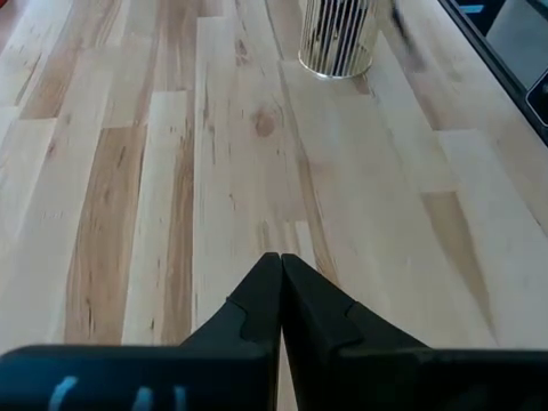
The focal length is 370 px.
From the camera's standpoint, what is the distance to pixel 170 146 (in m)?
0.328

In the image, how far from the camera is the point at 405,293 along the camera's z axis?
0.256 metres

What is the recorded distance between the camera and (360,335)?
2.44 inches

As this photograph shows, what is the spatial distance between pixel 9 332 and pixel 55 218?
89mm

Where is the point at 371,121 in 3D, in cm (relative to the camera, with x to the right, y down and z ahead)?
(9.2, -7.9, 35.8)

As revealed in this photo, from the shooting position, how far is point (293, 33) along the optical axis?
44.4 cm

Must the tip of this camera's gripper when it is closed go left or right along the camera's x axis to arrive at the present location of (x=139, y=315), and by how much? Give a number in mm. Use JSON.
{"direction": "left", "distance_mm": 92}

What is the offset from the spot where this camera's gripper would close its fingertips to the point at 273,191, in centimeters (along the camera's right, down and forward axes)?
(-0.4, -3.2, 19.3)

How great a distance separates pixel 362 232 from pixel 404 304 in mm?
60

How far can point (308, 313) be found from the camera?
2.88 inches

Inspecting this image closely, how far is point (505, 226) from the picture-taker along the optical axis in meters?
0.293

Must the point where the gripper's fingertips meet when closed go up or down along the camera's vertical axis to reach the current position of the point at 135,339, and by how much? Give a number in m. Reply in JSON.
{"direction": "down", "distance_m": 0.065}

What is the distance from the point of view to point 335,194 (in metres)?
0.304

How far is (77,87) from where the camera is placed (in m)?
0.372

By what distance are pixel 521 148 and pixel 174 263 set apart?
31.7 cm

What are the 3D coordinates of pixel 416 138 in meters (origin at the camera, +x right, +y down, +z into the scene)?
(0.129, -0.061, 0.346)

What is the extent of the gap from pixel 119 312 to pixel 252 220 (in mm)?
114

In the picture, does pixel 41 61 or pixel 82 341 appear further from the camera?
pixel 41 61

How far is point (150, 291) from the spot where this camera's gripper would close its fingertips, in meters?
0.167

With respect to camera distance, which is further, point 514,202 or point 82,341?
point 514,202

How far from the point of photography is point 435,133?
35.1 centimetres

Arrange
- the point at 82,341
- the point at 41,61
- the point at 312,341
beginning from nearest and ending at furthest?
the point at 312,341 → the point at 82,341 → the point at 41,61

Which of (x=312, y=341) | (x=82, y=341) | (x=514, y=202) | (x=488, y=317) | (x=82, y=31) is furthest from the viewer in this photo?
(x=82, y=31)

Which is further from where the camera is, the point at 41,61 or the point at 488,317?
the point at 41,61

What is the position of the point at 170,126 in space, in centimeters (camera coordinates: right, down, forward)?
(-9.7, -7.4, 34.3)

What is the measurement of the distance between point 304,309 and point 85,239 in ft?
0.794
